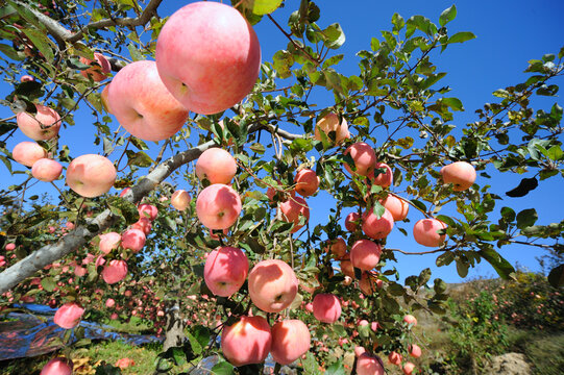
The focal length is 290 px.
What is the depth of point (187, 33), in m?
0.23
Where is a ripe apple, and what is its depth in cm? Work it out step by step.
Position in the image: (145, 102)
Endpoints: (119, 71), (171, 134)
Size in the image = sqrt((171 - 119)**2 + (134 - 71)**2) = 82 px
Real size ~ 8.2 cm
Distance from the camera = focal length * real size / size in the image = 290 * 8.2 / 82 = 29.0 cm
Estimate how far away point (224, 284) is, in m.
0.38
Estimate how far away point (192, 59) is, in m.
0.23
